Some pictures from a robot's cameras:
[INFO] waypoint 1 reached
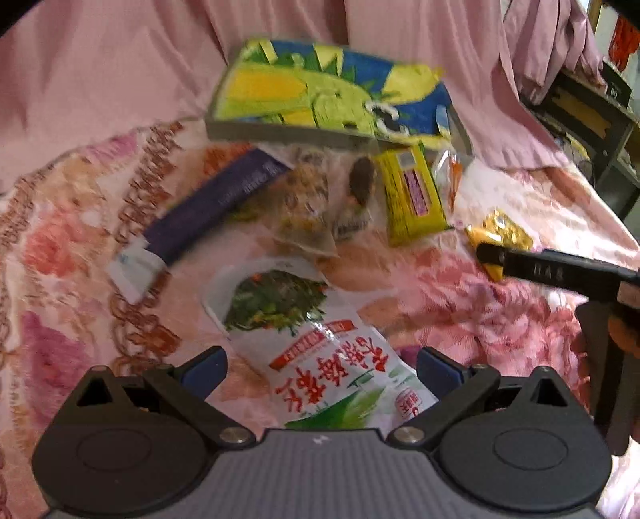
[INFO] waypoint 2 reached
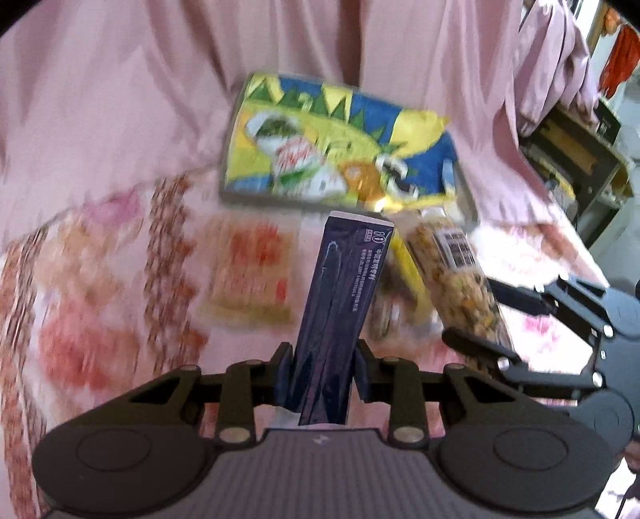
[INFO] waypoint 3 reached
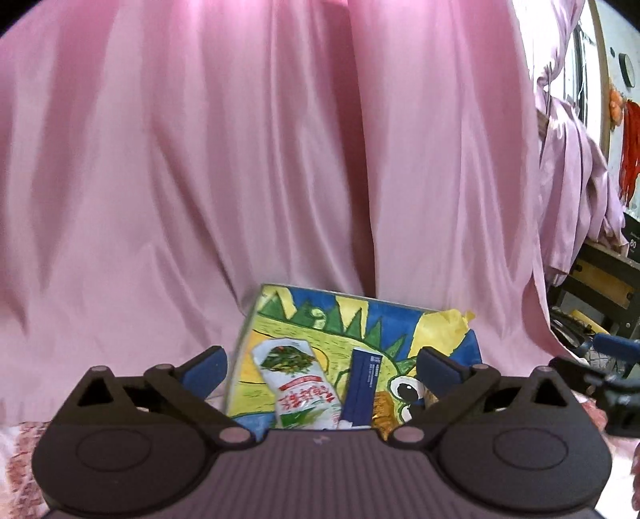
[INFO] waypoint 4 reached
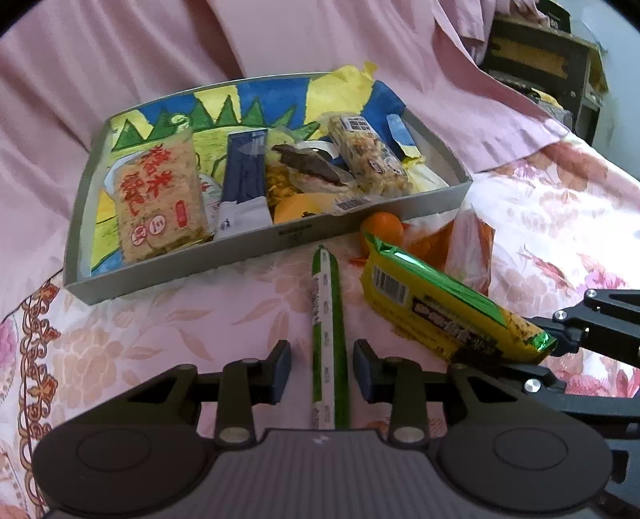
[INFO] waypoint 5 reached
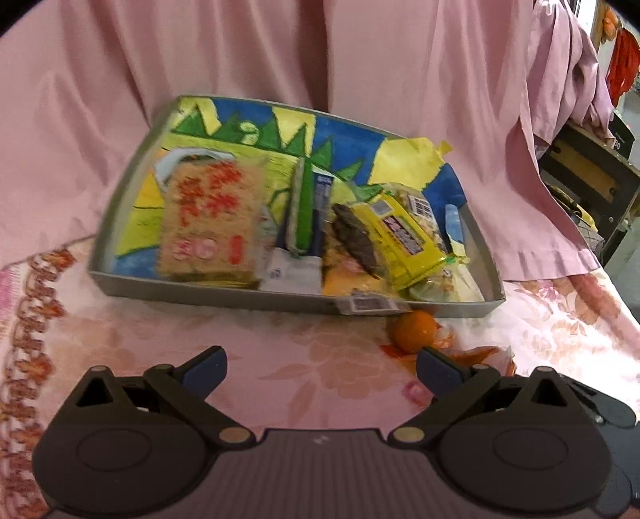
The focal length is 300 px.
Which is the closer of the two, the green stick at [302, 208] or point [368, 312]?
point [368, 312]
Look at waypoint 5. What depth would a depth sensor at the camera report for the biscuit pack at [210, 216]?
19.7 cm
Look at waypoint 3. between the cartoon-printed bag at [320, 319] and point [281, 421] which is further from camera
the cartoon-printed bag at [320, 319]
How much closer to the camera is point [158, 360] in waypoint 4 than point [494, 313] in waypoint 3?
30.9 cm
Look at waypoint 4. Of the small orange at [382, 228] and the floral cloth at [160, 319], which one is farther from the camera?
the small orange
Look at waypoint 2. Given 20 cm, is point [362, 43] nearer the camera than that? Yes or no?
no
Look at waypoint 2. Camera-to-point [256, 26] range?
31.0 cm
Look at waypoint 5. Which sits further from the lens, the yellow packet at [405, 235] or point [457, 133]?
point [457, 133]
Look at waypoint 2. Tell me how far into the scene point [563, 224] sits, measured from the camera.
42.1 cm
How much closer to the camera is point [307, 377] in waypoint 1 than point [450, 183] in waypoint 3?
25.0 cm
